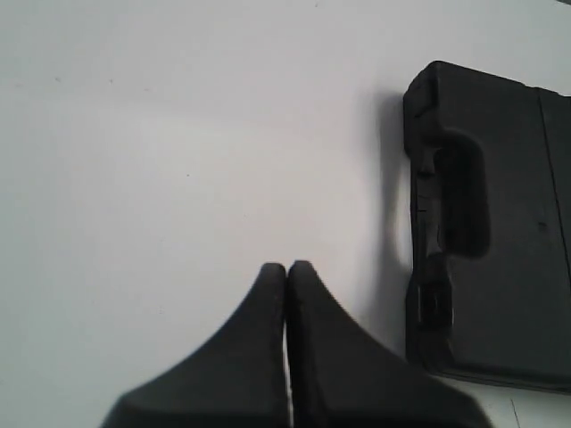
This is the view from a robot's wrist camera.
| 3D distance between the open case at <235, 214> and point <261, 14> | Not in frame |
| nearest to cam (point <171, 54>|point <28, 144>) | Point <28, 144> |
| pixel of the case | <499, 233> |
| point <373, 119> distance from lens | 17.3 inches |
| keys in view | 0 |
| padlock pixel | Can't see any padlock |
